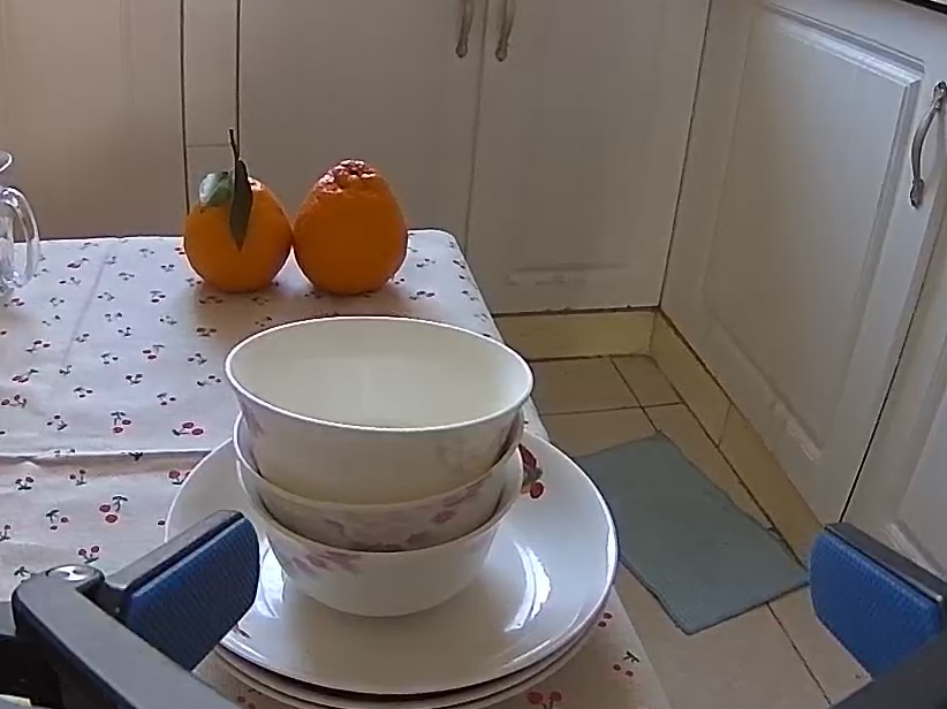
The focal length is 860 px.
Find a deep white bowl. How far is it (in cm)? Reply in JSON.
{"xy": [454, 387], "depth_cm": 32.7}
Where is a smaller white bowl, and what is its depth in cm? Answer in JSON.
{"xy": [371, 584], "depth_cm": 28.3}
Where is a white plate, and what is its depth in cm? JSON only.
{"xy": [551, 569], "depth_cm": 33.6}
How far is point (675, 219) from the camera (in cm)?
152.0
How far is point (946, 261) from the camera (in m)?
0.861
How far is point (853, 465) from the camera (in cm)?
103.8
